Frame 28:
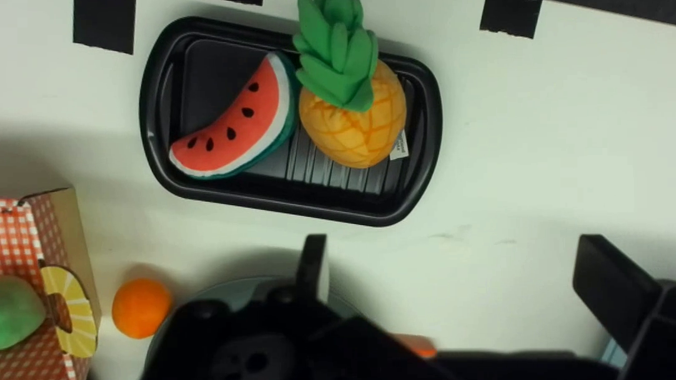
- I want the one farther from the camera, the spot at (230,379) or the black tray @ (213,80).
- the black tray @ (213,80)
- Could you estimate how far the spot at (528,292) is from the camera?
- The depth is 47.3 centimeters.
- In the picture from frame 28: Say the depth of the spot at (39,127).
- It's about 42.7 centimeters away.
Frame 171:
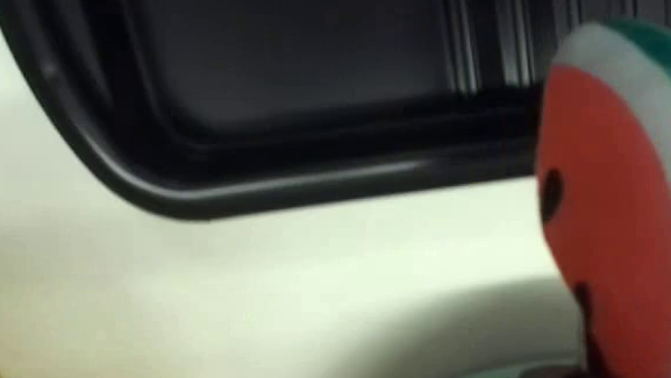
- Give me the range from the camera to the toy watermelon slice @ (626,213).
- Estimated at 12.9 centimeters.
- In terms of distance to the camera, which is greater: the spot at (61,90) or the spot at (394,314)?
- The spot at (394,314), I'd say.
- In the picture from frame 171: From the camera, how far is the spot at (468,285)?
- About 30.3 centimeters from the camera.
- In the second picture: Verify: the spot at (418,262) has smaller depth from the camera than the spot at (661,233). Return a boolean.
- false
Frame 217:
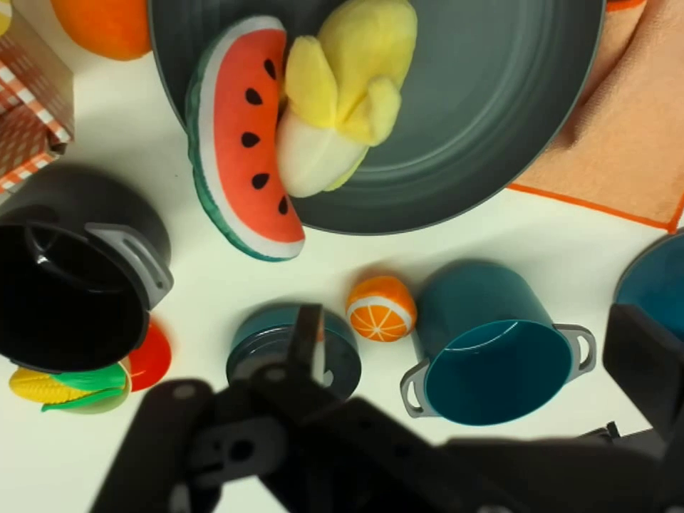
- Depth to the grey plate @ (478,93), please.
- Estimated at 33.8 centimeters.
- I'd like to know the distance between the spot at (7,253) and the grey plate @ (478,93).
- Roughly 32.6 centimeters.
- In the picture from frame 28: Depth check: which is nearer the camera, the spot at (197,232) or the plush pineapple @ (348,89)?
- The plush pineapple @ (348,89) is in front.
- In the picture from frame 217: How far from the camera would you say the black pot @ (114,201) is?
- I'd say 33.7 centimeters.
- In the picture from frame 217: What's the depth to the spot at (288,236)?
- 29.3 centimeters or so.
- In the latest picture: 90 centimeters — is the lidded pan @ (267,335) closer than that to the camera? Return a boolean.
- true
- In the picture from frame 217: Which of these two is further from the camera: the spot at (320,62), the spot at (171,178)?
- It's the spot at (171,178).
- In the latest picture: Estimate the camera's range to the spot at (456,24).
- Approximately 31.6 centimeters.
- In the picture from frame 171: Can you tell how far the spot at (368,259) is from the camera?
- It's roughly 30.5 centimeters from the lens.
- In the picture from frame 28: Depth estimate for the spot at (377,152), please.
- It's roughly 35.0 centimeters from the lens.
